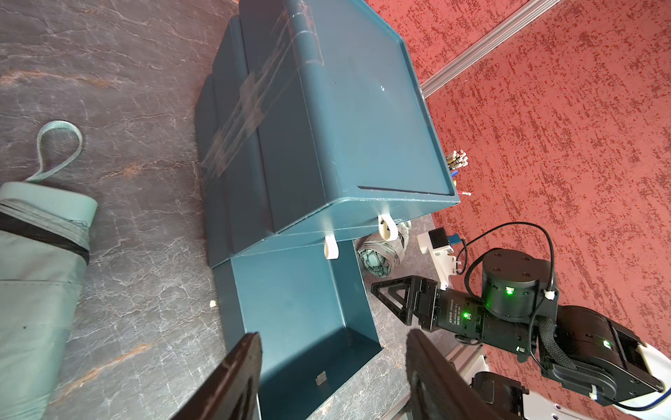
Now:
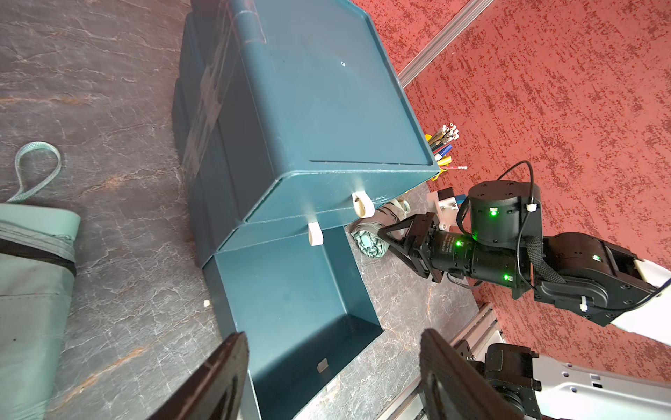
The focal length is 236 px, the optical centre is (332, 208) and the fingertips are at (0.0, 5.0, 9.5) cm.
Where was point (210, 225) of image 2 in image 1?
[230, 228]
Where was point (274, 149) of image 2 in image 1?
[328, 173]
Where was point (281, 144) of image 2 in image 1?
[335, 169]
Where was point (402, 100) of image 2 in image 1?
[429, 129]
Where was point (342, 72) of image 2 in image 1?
[382, 99]
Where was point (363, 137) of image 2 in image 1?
[399, 165]
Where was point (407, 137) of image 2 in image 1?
[433, 167]
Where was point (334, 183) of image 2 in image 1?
[368, 207]
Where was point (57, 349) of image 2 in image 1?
[64, 339]
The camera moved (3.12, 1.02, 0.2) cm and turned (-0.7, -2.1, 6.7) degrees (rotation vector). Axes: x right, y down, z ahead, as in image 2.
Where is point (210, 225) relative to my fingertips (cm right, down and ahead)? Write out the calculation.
Same point in image 1: (230, 228)
Lens distortion: small
Without the rotation = (230, 228) rotated by (0.7, 2.1, -6.7) degrees = (243, 236)
Shift in x = 243 - 210 = 33 px
Pixels from centre = 243 - 332 = -89 px
Depth = (focal length × move right - pixels from centre × move ahead) / shift = (236 × 3.12 - (-89) × 0.2) / 33 = (736.32 - (-17.8)) / 33 = 754.12 / 33 = 22.9 cm
Right of the camera ≈ -12.0 cm
Down from the camera ≈ 1.5 cm
From the fingertips = (right, down, depth) - fingertips = (-12.0, 1.5, 22.9) - (0.0, 5.0, 9.5) = (-12.0, -3.5, 13.4) cm
If I closed now, would that point be between the fingertips? no
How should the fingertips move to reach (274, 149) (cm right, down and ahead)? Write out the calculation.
Same point in image 1: (328, 173)
Lens distortion: small
Without the rotation = (328, 173) rotated by (0.7, 2.1, -6.7) degrees = (332, 170)
Shift in x = 332 - 274 = 58 px
Pixels from centre = 332 - 332 = 0 px
Depth = (focal length × move right - pixels from centre × move ahead) / shift = (236 × 3.12 - 0 × 0.2) / 58 = (736.32 - 0) / 58 = 736.32 / 58 = 12.7 cm
Right of the camera ≈ -3.1 cm
Down from the camera ≈ -3.0 cm
From the fingertips = (right, down, depth) - fingertips = (-3.1, -3.0, 12.7) - (0.0, 5.0, 9.5) = (-3.1, -8.0, 3.2) cm
If I closed now, would that point be between the fingertips? no
